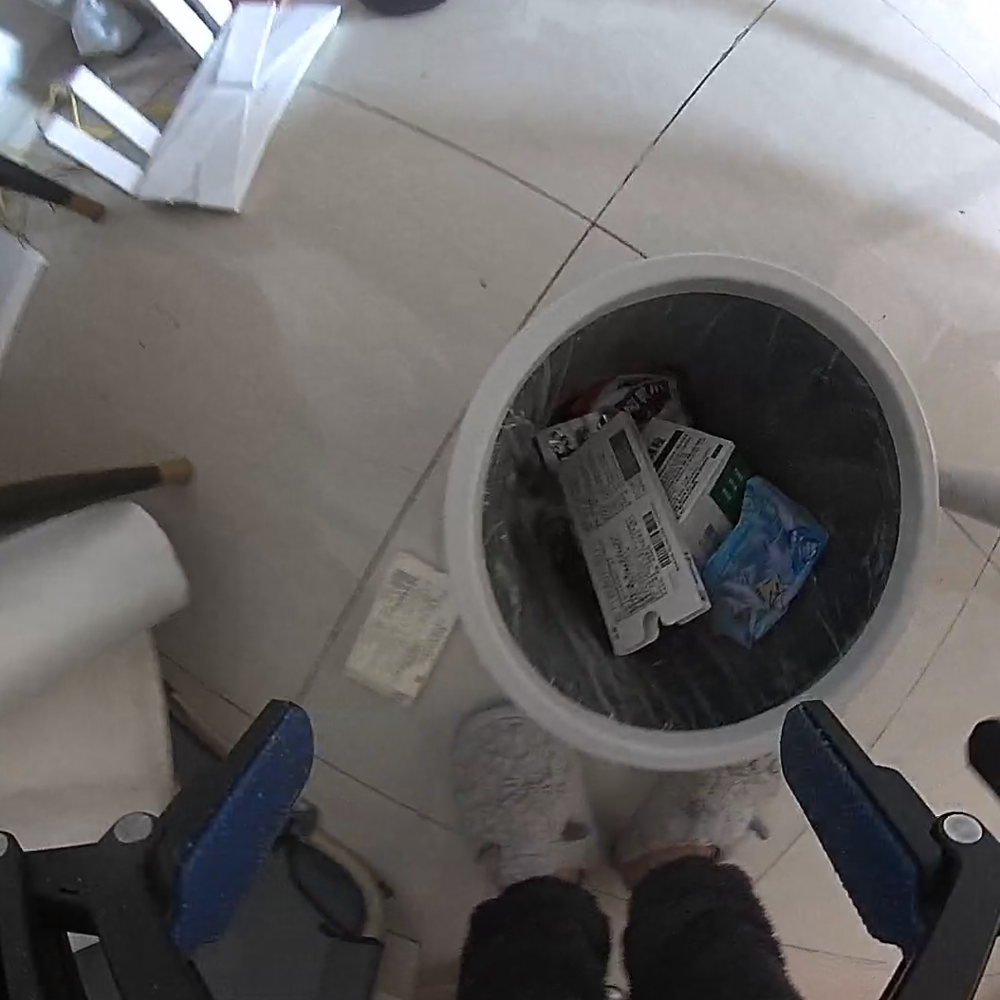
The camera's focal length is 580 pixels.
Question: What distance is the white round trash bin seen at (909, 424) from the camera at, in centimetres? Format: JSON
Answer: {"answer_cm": 25.1}

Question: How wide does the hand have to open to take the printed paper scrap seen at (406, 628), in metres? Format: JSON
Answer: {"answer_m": 0.081}

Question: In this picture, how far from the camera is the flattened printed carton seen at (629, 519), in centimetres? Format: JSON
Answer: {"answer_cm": 37.7}

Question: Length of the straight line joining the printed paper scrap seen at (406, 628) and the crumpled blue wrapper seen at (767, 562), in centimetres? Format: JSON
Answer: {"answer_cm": 33.5}

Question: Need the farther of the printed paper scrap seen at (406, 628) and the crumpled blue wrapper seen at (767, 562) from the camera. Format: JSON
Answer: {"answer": "printed paper scrap"}

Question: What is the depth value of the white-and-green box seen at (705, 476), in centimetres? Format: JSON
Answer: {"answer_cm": 36.3}

